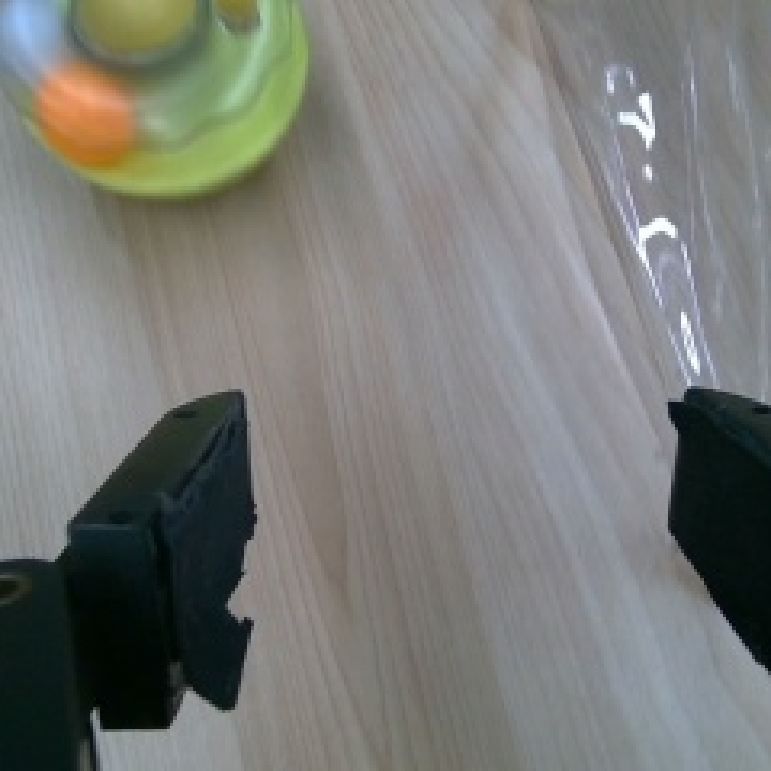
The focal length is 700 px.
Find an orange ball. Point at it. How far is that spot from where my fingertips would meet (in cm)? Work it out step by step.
Where the fingertips would meet: pixel (459, 425), depth ≈ 11.2 cm
Orange ball: pixel (85, 107), depth ≈ 19.2 cm
Forward = object depth - fingertip depth = 19.2 - 11.2 = 8.0 cm
Right of the fingertips ≈ -9.7 cm
Down from the fingertips ≈ -8.3 cm
Straight-line distance = √(forward² + right² + down²) = √(8.0² + (-9.7)² + (-8.3)²) = 15.1 cm
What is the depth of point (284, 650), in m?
0.203
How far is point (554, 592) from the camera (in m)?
0.216
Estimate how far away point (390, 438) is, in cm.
22.2
